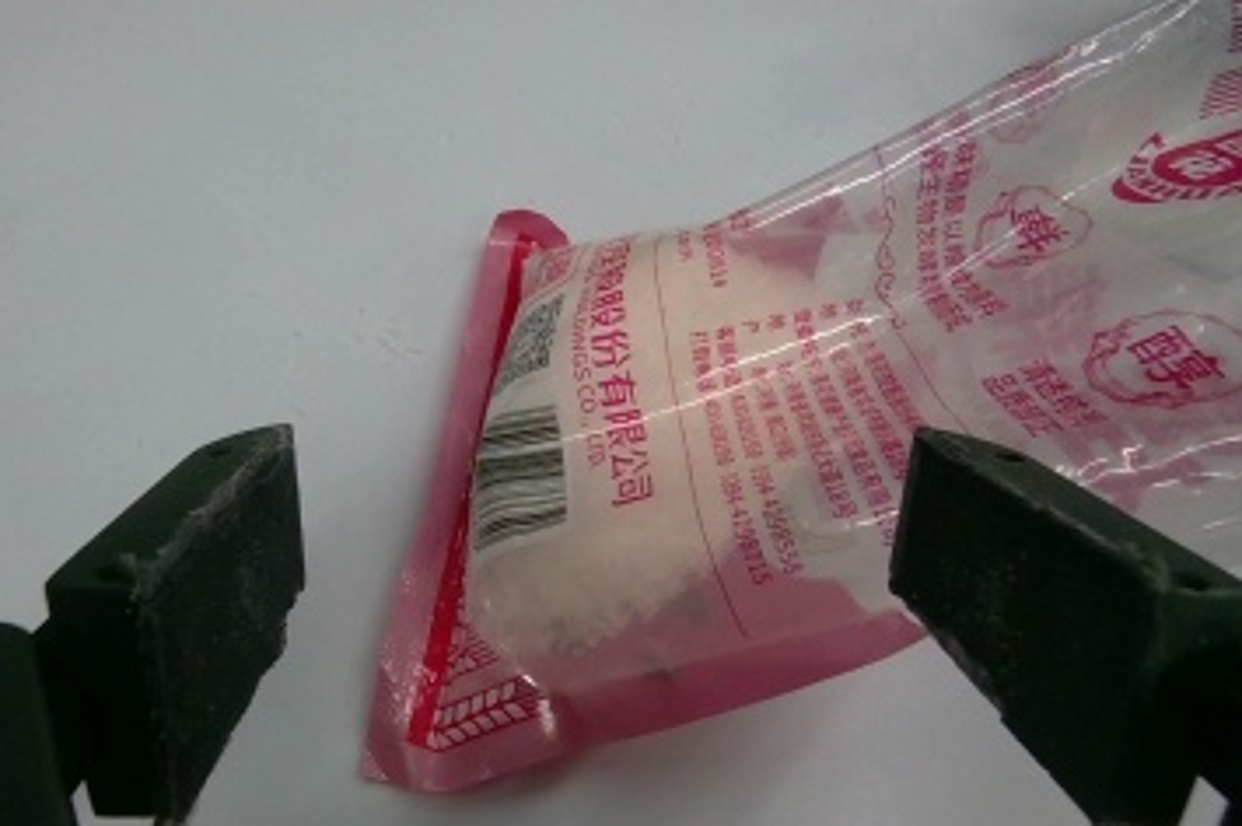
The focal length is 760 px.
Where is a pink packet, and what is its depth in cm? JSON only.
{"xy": [1002, 288], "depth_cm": 14.0}
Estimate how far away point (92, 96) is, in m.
0.27
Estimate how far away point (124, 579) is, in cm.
6.5
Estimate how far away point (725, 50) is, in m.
0.32
